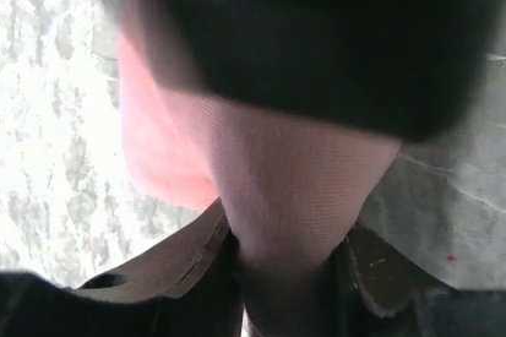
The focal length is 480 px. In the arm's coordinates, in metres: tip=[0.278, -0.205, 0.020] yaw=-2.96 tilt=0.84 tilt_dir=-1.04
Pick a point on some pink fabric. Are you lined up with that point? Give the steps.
Pink fabric: pixel (303, 197)
Where the gripper would land if it went straight down: (300, 190)
Error right in the picture ≈ 0.022 m
Error up in the picture ≈ 0.011 m
Picture right, in the arm's axes = (cos(yaw), sin(yaw)) = (cos(-2.96), sin(-2.96)) = (-0.984, -0.181)
Picture up, in the arm's axes = (-sin(yaw), cos(yaw)) = (0.181, -0.984)
Move = error right · picture right + error up · picture up = 0.022 · (-0.984, -0.181) + 0.011 · (0.181, -0.984) = (-0.020, -0.015) m
New position = tip + move = (0.278, -0.205) + (-0.020, -0.015) = (0.258, -0.220) m
Distance to move = √((-0.020)² + (-0.015)²) = 0.025 m
Lined up (within 0.02 m)? 0.025 ≥ 0.02, so no
